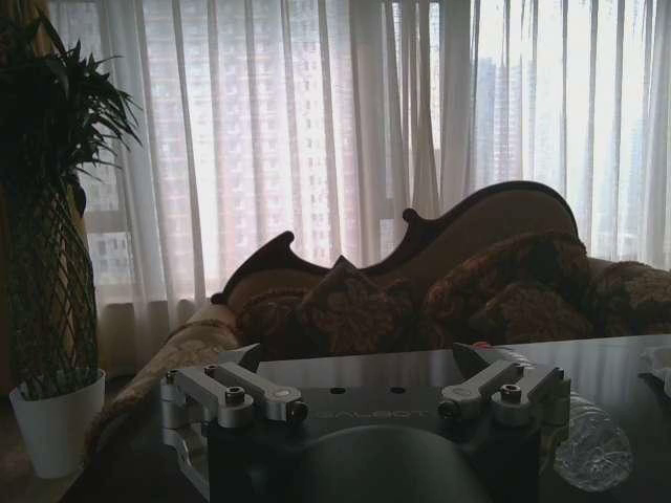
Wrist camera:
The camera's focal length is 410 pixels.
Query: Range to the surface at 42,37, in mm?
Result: Somewhere near 2005 mm.
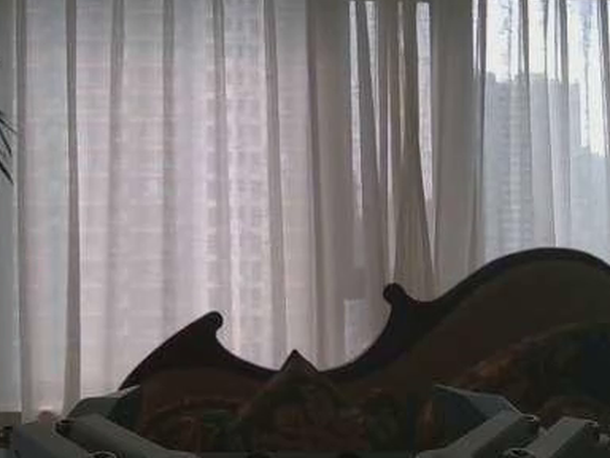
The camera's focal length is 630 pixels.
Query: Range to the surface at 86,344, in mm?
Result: Somewhere near 2326 mm.
